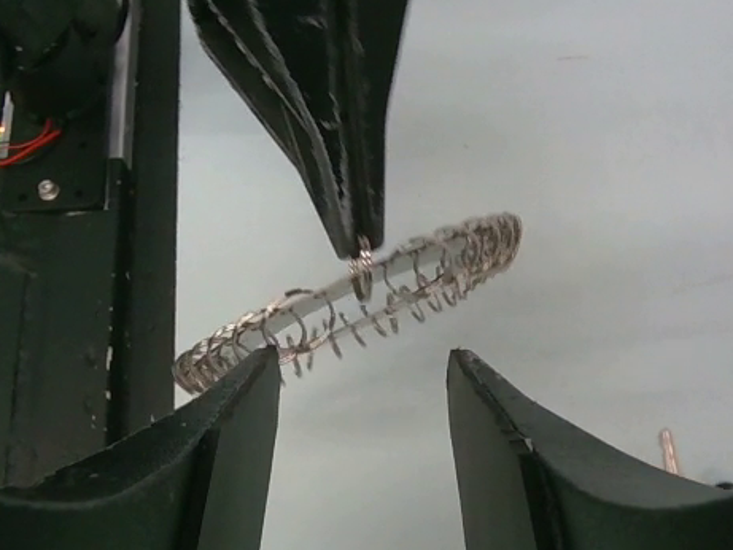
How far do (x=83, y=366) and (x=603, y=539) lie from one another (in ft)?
1.347

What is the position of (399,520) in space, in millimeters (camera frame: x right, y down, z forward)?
(20, 151, 378)

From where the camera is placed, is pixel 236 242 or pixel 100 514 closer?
pixel 100 514

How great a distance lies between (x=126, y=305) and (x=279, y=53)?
0.335 metres

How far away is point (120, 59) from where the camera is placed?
488 mm

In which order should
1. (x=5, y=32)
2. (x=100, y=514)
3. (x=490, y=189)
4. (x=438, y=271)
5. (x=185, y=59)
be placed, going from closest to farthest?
1. (x=100, y=514)
2. (x=438, y=271)
3. (x=5, y=32)
4. (x=490, y=189)
5. (x=185, y=59)

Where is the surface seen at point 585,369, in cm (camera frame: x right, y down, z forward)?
(14.7, 6.4, 41.5)

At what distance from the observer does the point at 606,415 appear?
0.404 metres

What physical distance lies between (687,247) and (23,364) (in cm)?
46.7

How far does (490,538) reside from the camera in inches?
3.96

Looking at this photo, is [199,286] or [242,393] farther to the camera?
[199,286]

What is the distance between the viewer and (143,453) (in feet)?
0.277

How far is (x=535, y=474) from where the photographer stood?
0.077 m

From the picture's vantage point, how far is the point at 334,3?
13.4cm

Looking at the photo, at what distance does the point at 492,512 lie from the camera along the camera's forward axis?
0.099 meters

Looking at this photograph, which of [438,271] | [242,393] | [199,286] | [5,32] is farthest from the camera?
[199,286]

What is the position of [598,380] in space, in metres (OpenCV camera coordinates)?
(0.155, 0.071, 0.412)

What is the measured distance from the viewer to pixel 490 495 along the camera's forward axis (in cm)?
10.0

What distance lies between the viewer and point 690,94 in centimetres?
49.4

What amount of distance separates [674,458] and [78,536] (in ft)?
1.380

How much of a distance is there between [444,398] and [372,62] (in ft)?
0.972

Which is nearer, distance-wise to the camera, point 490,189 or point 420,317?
point 420,317

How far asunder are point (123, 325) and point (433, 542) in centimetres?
24.9
